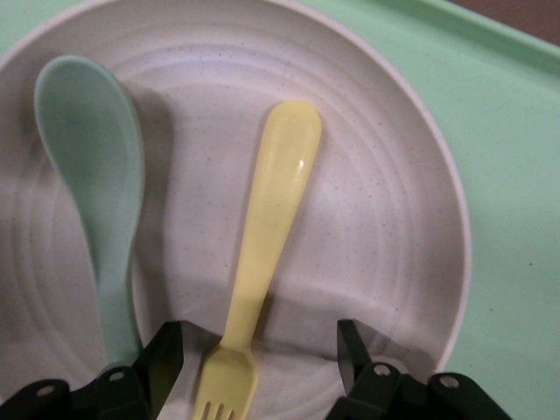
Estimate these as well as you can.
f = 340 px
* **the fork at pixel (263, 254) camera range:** 142 mm
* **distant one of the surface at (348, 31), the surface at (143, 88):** The surface at (143, 88)
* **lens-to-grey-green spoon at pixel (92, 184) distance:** 134 mm
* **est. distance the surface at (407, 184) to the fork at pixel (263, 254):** 66 mm
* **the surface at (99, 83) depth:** 121 mm
